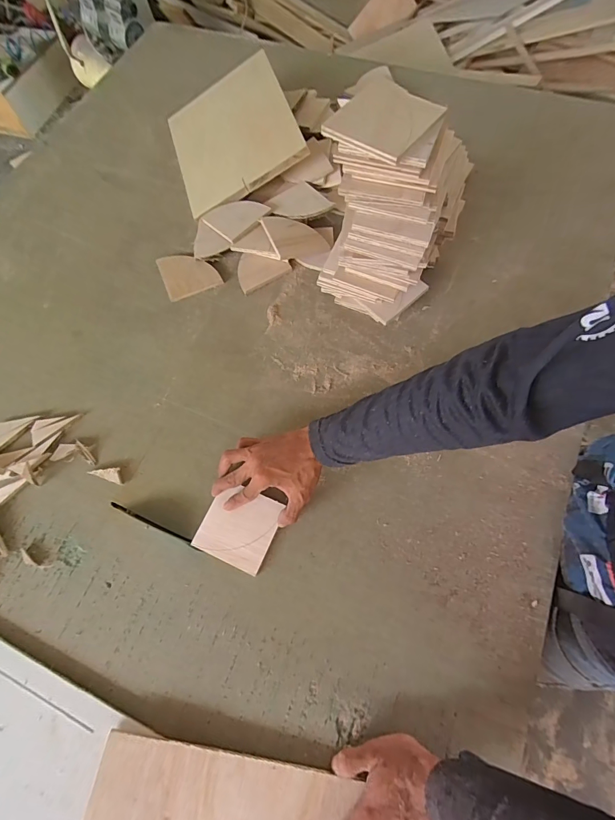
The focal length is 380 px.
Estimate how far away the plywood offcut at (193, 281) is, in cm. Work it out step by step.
Edges: (166, 293), (219, 273)
True span ~ 10.4 cm
Apparent span = sqrt((219 - 166)**2 + (293 - 273)**2) = 57 px
Depth = focal length * true span / apparent span = 380 * 10.4 / 57 = 69.3 cm
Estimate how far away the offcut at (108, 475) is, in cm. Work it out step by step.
Edges: (87, 472), (121, 469)
True span ~ 5.1 cm
Apparent span = sqrt((121 - 87)**2 + (472 - 469)**2) = 34 px
Depth = focal length * true span / apparent span = 380 * 5.1 / 34 = 57.0 cm
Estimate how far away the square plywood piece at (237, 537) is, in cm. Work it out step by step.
Edges: (261, 494), (226, 564)
True span ~ 10.8 cm
Apparent span = sqrt((261 - 226)**2 + (564 - 494)**2) = 78 px
Depth = focal length * true span / apparent span = 380 * 10.8 / 78 = 52.6 cm
